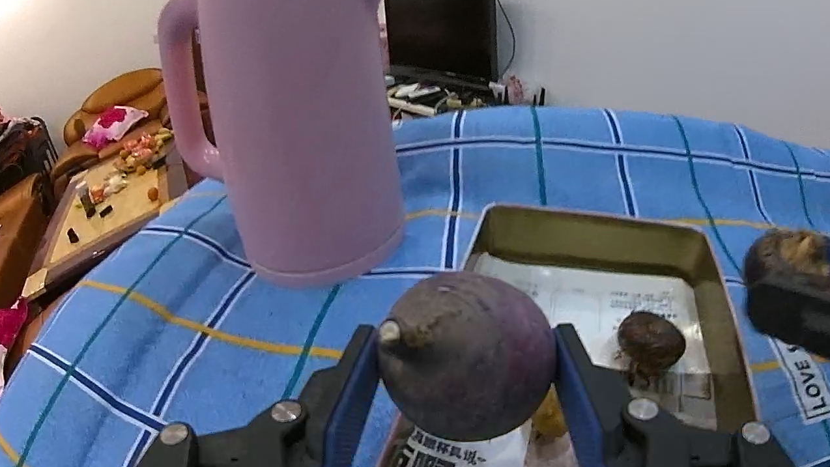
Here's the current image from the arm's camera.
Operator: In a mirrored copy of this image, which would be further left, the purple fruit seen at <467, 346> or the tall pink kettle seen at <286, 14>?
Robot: the purple fruit
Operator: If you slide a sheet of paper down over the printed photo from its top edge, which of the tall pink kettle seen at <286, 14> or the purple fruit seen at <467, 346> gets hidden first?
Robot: the tall pink kettle
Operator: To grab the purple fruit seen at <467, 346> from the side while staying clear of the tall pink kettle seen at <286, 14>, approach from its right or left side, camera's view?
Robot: right
